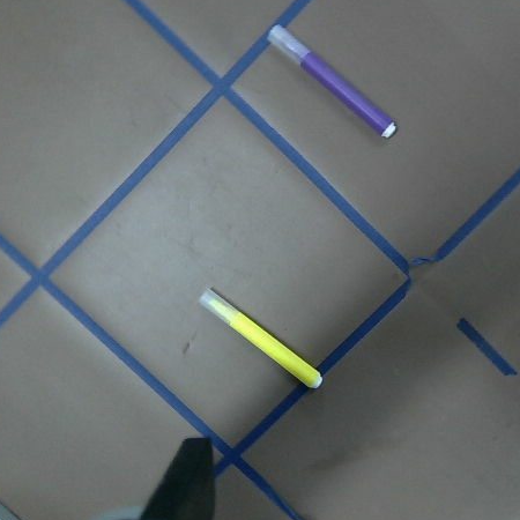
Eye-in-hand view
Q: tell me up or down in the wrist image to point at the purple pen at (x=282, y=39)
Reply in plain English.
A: The answer is up.
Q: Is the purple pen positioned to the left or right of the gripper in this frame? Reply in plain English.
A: Pretty sure it's left.
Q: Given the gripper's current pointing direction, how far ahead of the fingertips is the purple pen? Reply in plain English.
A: 314 millimeters from the fingertips.
